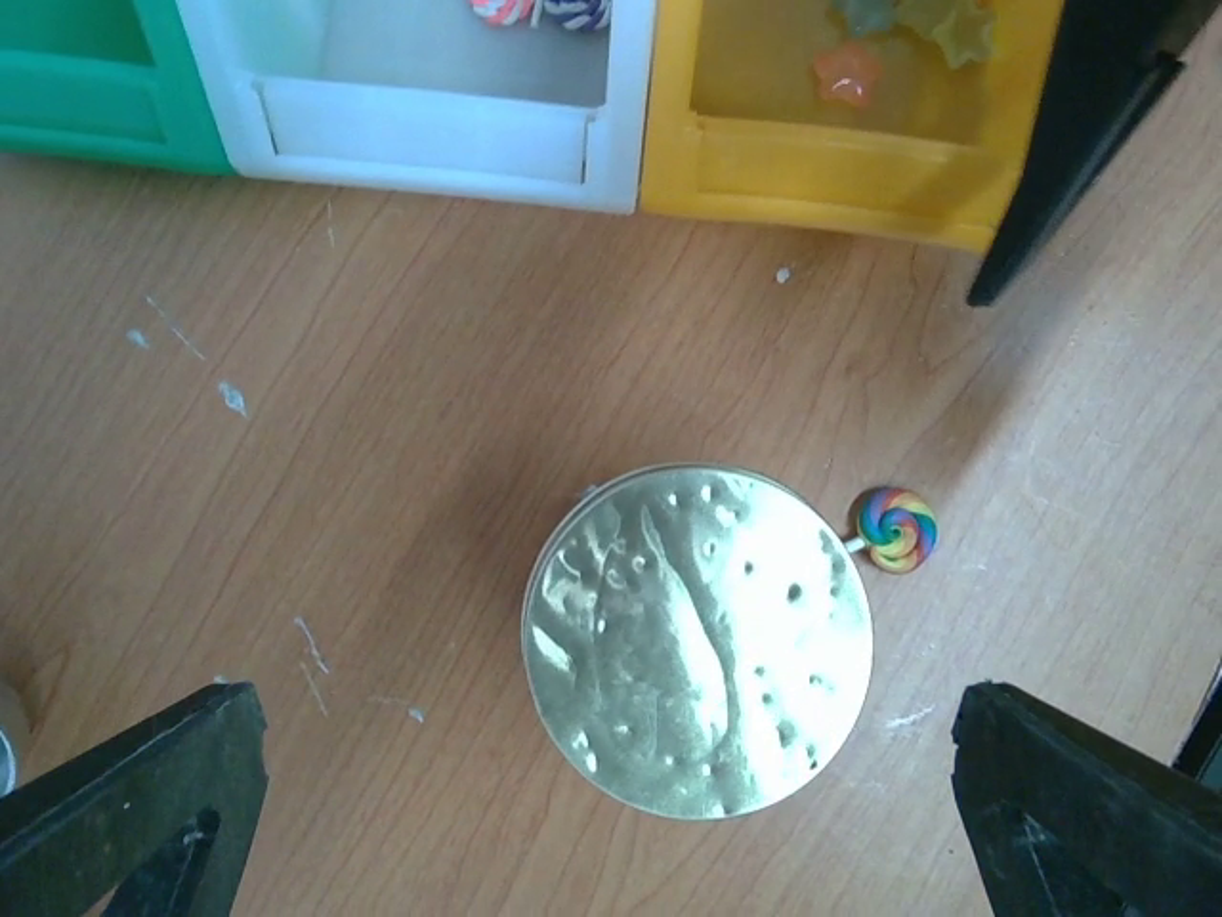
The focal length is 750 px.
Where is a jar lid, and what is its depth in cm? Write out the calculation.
Location: (697, 640)
Edges: (522, 642), (873, 642)
Span in the image = 873 − 522 = 351 px
True span ≈ 8.2 cm
Depth = focal length × true span / span in the image = 750 × 8.2 / 351 = 17.5 cm
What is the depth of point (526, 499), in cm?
24.4
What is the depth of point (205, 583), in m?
0.245
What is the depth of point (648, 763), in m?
0.173
